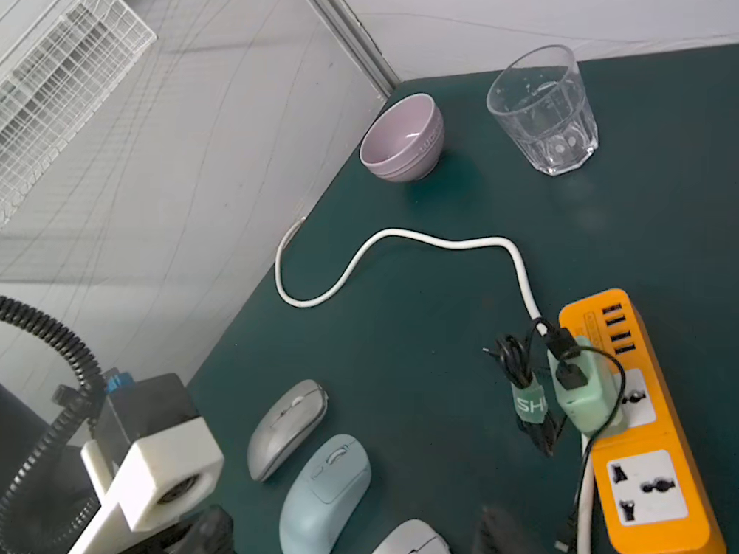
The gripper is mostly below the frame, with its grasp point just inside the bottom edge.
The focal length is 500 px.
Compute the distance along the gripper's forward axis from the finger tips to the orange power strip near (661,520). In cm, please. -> The orange power strip near (661,520) lies ahead of the gripper tips, along the gripper axis, by 11.8 centimeters.
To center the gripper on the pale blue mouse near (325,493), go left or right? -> To line up with the pale blue mouse near (325,493), the gripper must shift left.
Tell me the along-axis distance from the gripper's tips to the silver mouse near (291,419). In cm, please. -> Measured along the approach axis, the fingertips are short of the silver mouse near (291,419) by 32.8 centimeters.
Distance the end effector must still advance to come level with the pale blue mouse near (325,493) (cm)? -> Looking down the gripper's axis, the fingertips are behind the pale blue mouse near (325,493) by 23.0 centimeters.
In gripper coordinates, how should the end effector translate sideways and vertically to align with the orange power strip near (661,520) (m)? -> The in-plane displacement from the gripper axis to the orange power strip near (661,520) amounts to 0.167 meters to the right and 0.149 meters down.
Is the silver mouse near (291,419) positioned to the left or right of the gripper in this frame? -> To line up with the silver mouse near (291,419), the gripper must shift left.
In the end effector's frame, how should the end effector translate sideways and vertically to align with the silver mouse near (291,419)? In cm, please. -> The alignment correction needed for the silver mouse near (291,419) in the gripper's own frame is 5.7 centimeters to the left and 28.3 centimeters down.
